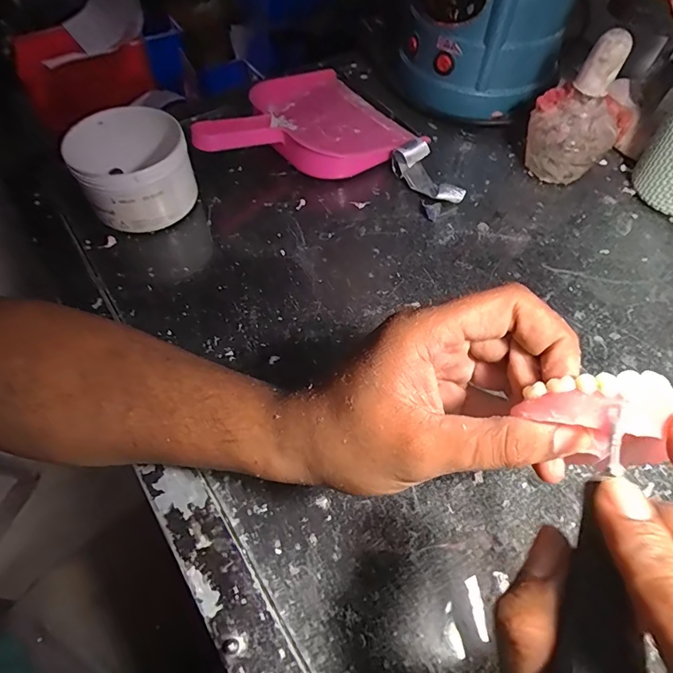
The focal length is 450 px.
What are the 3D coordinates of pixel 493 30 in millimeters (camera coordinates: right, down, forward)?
(143, -279, 410)

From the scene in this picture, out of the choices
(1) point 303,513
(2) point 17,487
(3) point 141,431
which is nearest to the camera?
(3) point 141,431

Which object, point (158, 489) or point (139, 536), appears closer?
point (158, 489)

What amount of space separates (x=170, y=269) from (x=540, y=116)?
0.350m

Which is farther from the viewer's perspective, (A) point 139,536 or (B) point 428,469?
(A) point 139,536

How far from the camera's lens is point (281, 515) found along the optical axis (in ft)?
0.871

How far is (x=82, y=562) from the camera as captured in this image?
469 millimetres

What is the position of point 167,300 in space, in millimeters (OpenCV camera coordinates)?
(-131, -28, 348)

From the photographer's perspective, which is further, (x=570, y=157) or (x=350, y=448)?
(x=570, y=157)

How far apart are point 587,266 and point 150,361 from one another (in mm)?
346

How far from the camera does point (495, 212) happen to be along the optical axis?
408 millimetres

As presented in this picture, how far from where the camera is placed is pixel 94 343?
247mm

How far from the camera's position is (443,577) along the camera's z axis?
9.77 inches

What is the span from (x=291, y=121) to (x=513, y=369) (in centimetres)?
37.7

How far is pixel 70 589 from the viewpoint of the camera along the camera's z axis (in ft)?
1.463

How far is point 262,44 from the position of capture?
2.549 ft

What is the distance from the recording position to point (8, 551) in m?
1.005

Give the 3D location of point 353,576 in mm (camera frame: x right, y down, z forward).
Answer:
(9, 132, 247)

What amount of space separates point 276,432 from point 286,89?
16.71 inches

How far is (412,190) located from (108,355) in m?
0.304

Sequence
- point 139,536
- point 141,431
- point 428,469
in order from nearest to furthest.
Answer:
point 428,469, point 141,431, point 139,536

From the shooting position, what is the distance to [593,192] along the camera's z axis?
1.400ft

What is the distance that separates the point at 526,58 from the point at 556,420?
418 mm
